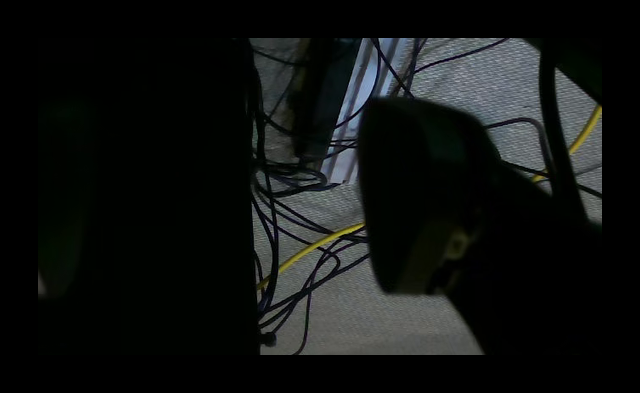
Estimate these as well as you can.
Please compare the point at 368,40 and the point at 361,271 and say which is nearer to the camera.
The point at 368,40.

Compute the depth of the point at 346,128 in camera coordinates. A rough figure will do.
64 cm.

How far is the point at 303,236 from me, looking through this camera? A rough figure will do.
75 cm.

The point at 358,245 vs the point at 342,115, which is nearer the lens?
The point at 342,115.

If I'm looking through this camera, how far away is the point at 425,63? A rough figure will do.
63 cm.

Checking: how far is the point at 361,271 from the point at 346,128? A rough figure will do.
28 cm.

